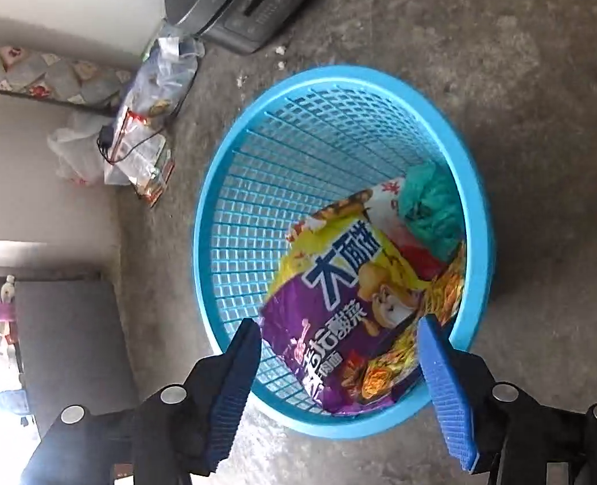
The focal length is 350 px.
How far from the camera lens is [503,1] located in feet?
1.008

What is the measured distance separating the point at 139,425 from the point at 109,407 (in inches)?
46.69

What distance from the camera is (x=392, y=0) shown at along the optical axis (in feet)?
1.376

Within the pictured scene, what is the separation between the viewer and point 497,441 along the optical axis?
0.195 ft

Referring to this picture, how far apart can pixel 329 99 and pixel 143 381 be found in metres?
1.081

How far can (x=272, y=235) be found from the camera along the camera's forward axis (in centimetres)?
35.3

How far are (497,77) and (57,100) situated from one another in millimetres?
1265

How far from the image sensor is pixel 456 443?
70 millimetres

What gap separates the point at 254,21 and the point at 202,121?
0.294m

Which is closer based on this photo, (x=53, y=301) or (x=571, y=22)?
(x=571, y=22)

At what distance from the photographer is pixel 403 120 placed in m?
0.225

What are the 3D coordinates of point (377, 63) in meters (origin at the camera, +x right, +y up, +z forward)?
(0.104, 0.250, 0.438)

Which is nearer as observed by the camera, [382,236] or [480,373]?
[480,373]

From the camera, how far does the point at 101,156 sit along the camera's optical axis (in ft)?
3.393

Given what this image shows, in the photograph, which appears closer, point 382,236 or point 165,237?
point 382,236

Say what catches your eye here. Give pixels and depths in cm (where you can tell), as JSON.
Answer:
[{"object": "teal crumpled wad", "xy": [432, 201], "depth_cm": 30.8}, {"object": "blue mesh basket", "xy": [240, 207]}, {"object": "purple noodle packet", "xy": [360, 310]}]

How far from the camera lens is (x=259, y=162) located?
1.034 ft

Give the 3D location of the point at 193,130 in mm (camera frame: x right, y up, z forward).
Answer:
(-254, 262, 782)
